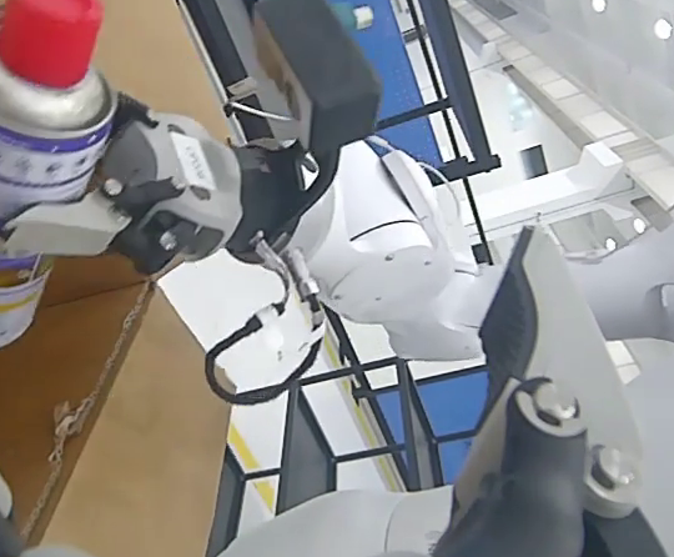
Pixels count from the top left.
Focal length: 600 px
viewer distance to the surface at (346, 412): 387.6 cm
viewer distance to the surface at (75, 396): 35.1 cm
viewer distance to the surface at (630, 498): 8.8 cm
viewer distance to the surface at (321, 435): 198.8 cm
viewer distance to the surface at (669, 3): 527.7 cm
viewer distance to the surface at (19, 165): 19.5 cm
